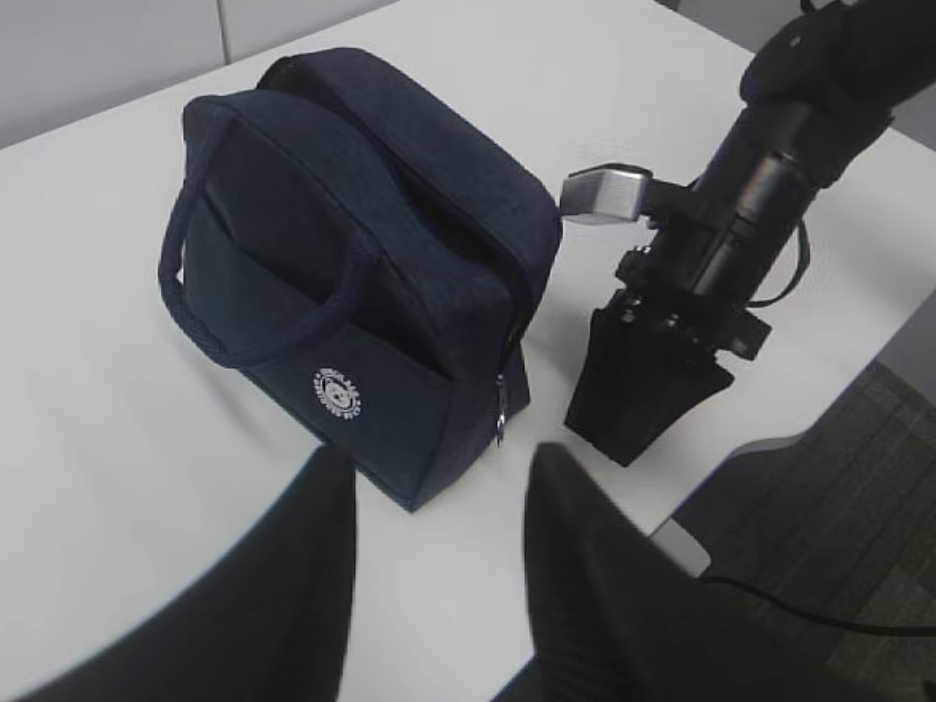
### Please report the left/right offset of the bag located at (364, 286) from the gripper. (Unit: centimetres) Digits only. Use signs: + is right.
-3.3

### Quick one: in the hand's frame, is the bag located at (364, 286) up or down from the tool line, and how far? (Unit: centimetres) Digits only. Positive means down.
5.6

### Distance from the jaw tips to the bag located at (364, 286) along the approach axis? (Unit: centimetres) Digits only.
24.1

